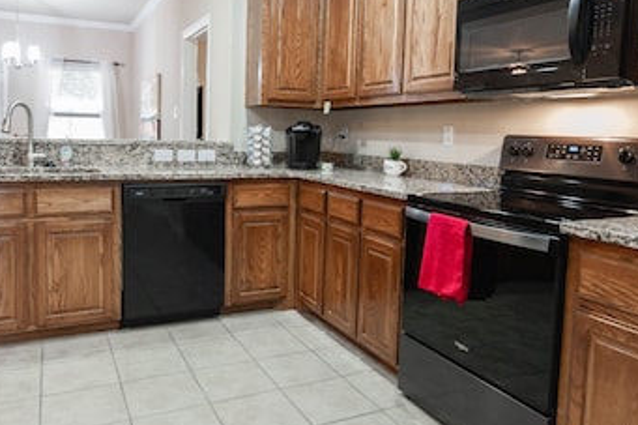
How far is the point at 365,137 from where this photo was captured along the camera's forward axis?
146 inches

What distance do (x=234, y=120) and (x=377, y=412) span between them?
2191mm

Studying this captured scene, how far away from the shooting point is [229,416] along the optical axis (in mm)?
2185

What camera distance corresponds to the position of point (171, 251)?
3066 mm

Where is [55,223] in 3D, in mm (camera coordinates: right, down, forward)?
(-1450, 57, 2752)

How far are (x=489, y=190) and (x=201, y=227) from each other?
5.43 ft

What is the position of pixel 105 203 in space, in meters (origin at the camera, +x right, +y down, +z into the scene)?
(-1.21, -0.06, 2.86)

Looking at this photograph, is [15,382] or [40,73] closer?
[15,382]

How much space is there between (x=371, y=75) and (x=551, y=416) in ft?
6.67

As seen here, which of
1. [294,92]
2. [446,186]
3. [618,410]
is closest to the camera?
[618,410]

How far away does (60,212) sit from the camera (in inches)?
109

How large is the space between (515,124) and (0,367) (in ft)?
9.23

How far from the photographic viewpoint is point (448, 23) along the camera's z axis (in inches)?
99.2

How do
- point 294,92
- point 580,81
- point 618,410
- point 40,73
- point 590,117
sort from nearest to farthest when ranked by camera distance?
point 618,410 → point 580,81 → point 590,117 → point 294,92 → point 40,73

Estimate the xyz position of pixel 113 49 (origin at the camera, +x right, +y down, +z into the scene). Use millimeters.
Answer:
(-3115, -2466, 7453)

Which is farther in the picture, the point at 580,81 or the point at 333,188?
the point at 333,188

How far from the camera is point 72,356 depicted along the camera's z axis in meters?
2.69

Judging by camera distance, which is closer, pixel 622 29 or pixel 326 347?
pixel 622 29

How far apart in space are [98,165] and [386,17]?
81.3 inches

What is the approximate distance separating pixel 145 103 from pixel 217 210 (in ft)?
14.5

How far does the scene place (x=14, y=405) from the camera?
2.19 m

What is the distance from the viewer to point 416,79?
9.03 feet

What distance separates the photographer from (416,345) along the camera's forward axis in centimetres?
229
